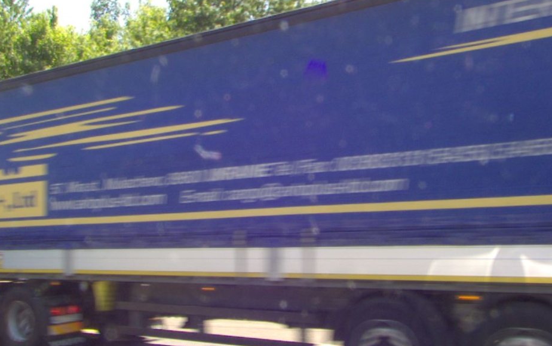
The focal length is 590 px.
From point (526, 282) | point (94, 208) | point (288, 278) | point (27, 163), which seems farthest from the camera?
point (27, 163)

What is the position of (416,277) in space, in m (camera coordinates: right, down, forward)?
(1.33, 0.95, 5.53)

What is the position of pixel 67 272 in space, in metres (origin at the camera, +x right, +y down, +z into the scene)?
(-2.90, 1.32, 7.98)

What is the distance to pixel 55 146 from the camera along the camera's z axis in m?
8.35

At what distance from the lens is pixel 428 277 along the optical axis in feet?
17.9

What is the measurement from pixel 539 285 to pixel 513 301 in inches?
10.6

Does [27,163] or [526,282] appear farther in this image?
[27,163]

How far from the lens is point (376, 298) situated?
6.24 metres

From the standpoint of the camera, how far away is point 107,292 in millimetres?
8707

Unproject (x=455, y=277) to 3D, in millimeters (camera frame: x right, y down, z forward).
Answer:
(1644, 924, 5341)

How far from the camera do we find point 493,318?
5.57 m

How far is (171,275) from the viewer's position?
23.1 ft

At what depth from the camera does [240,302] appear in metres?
7.15

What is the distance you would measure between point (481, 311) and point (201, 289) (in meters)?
3.50

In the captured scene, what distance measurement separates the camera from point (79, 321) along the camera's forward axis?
318 inches

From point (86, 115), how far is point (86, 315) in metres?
2.70

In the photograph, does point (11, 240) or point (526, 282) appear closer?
point (526, 282)

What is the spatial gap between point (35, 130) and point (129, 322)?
3.03 metres

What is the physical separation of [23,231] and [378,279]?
553 cm

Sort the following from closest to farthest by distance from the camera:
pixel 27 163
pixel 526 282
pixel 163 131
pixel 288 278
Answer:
pixel 526 282, pixel 288 278, pixel 163 131, pixel 27 163

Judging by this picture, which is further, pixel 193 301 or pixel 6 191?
pixel 6 191

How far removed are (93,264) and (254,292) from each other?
91.9 inches

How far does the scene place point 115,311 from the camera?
890 cm
